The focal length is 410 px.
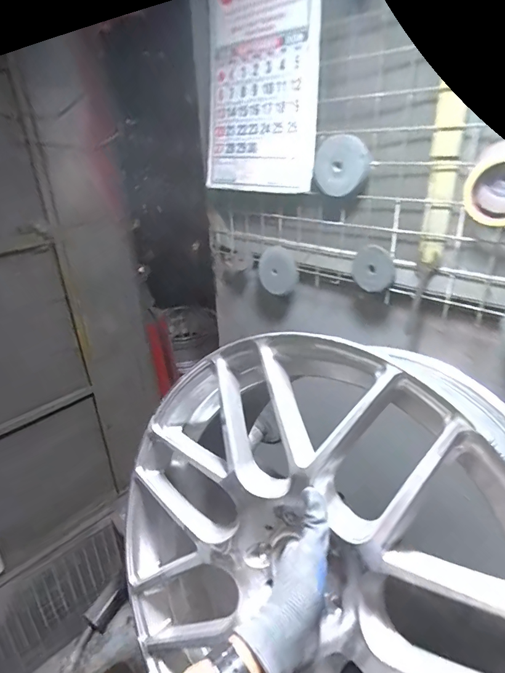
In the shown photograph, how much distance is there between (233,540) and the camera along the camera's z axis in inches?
19.65

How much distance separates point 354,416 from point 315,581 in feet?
0.49

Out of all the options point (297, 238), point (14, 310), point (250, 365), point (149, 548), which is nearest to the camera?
point (250, 365)

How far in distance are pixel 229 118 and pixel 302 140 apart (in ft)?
0.63

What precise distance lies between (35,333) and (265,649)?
1.28m

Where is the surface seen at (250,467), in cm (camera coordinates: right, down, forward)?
(-0.2, 16.0, 49.6)

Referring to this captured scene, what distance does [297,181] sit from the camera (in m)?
0.82

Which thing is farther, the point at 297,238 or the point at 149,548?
the point at 297,238

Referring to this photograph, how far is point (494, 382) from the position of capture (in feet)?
2.34

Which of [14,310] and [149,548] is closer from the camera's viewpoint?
[149,548]

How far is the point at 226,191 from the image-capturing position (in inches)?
37.52

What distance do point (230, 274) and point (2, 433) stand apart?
3.095 ft

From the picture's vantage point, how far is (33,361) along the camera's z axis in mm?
1390

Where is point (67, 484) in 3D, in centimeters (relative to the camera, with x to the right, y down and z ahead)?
(-69.7, 55.8, 153.6)

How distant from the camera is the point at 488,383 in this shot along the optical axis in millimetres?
724

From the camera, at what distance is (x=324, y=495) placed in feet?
1.37

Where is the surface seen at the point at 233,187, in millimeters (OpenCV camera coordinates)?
(-43, -334, 913)

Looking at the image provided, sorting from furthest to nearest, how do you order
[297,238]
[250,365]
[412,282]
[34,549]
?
1. [34,549]
2. [297,238]
3. [412,282]
4. [250,365]

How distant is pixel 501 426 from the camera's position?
494 millimetres

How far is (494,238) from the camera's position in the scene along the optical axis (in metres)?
0.60

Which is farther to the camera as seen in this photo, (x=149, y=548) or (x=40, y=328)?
(x=40, y=328)

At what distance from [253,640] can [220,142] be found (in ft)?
2.94

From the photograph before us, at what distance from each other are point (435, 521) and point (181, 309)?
1997mm
